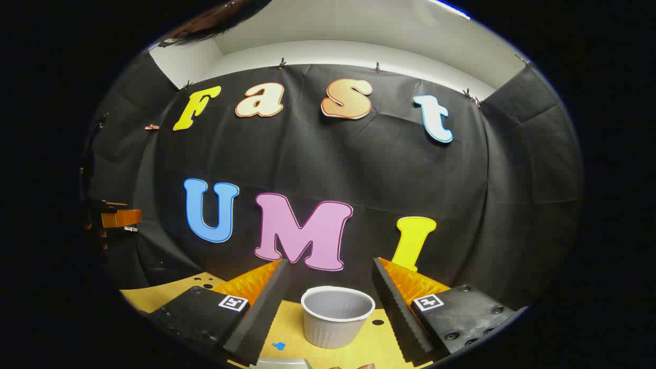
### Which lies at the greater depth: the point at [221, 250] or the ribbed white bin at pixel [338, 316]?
the point at [221, 250]

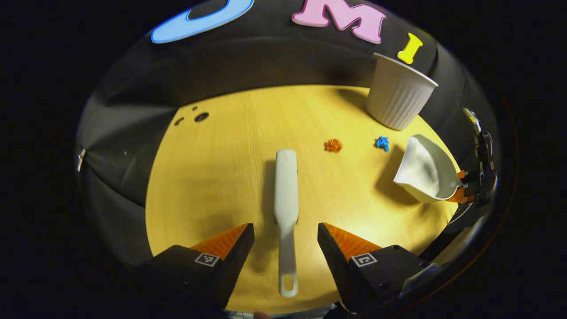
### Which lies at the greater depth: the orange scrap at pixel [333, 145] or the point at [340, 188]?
the orange scrap at pixel [333, 145]

